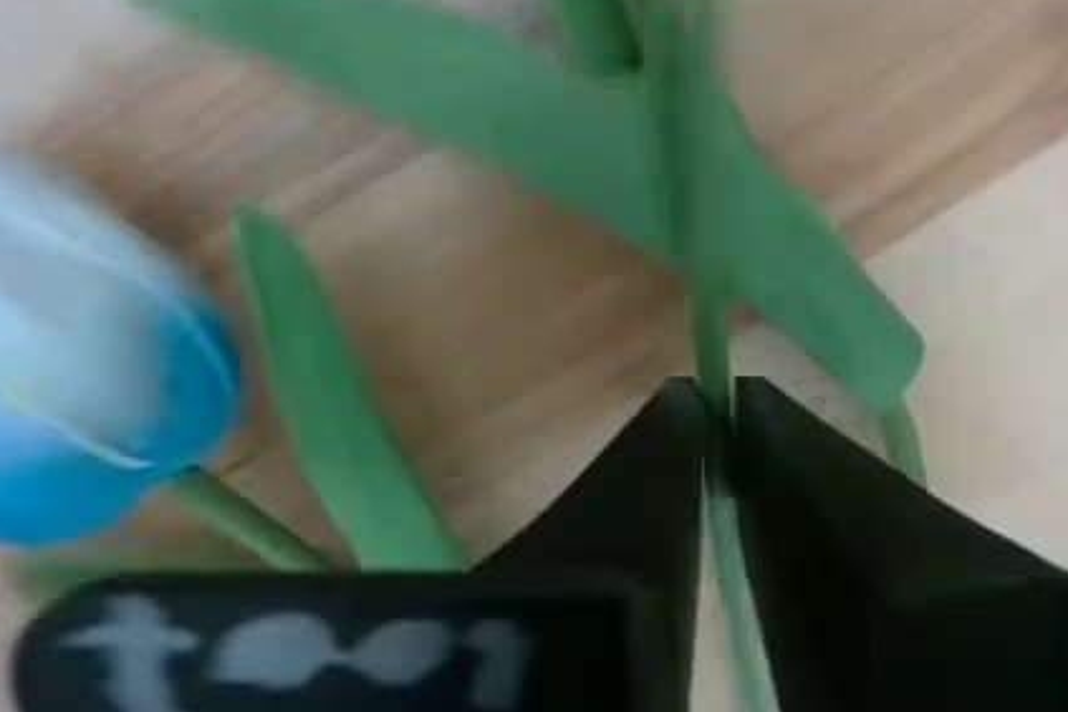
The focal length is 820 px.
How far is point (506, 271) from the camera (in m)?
0.111
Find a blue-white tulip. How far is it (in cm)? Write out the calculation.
Pixel: (11, 357)
Edges: (39, 175), (39, 546)
Apparent size = 546 − 175 = 371 px
Actual size ≈ 4.5 cm
Depth = focal length × actual size ÷ apparent size = 820 × 4.5 ÷ 371 = 9.9 cm
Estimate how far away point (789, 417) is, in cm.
9.0
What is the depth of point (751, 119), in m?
0.110
